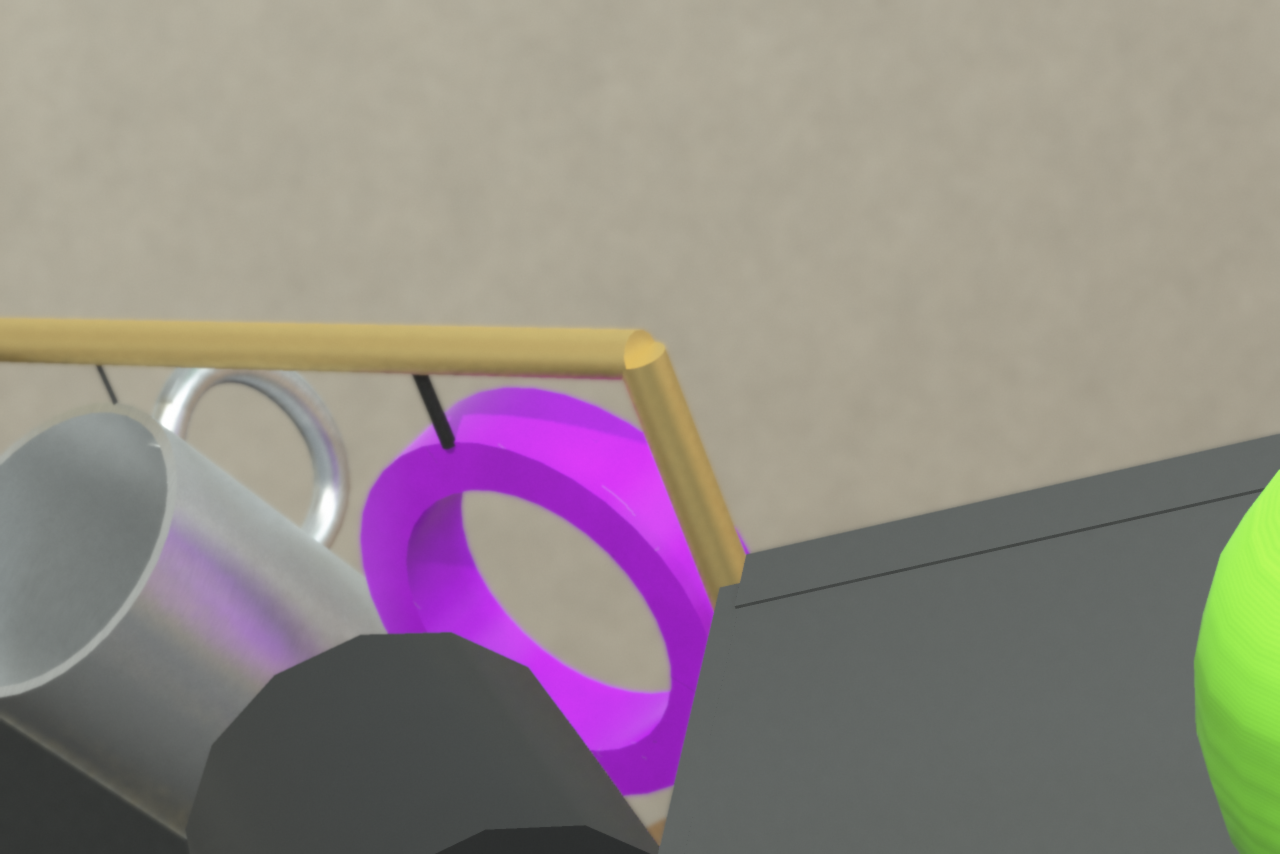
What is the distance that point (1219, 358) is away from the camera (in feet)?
10.985

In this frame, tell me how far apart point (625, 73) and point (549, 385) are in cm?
24.9

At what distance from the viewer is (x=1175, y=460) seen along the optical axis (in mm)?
596

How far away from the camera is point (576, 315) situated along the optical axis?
312.2cm

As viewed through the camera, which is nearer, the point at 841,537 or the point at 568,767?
the point at 841,537

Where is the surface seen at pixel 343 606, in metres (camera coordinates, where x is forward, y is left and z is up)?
(1.037, 0.075, -0.046)

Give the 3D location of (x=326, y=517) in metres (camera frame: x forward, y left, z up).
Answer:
(1.075, 0.083, -0.024)

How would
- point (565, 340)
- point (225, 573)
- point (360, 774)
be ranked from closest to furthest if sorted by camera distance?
point (360, 774), point (565, 340), point (225, 573)

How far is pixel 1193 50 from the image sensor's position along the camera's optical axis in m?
3.248

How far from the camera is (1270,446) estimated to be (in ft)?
1.937

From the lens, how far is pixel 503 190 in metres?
3.067

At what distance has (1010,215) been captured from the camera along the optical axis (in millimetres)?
3234

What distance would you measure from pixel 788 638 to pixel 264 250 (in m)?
2.444

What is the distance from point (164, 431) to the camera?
100.7cm

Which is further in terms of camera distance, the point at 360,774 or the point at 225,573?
the point at 225,573

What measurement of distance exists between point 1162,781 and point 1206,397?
2.858 metres

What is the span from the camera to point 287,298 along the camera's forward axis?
3030 millimetres

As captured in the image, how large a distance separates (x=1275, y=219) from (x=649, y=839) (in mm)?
2689

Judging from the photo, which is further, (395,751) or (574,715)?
(574,715)

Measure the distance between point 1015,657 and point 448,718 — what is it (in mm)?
179

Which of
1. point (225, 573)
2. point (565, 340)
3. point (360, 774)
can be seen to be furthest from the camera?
point (225, 573)

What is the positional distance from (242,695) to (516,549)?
2157 millimetres

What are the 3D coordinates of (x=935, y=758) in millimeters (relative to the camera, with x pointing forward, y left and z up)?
(550, -40, -45)
